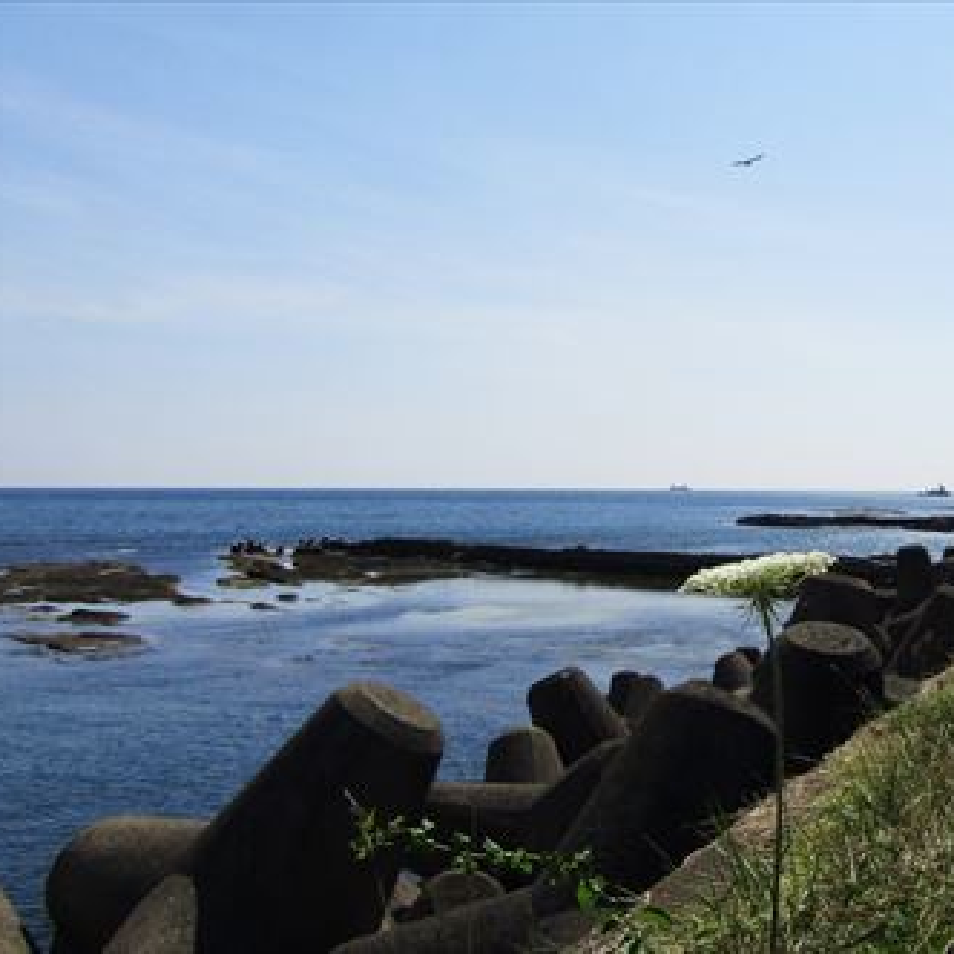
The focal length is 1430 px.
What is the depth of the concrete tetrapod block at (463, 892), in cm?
661.3
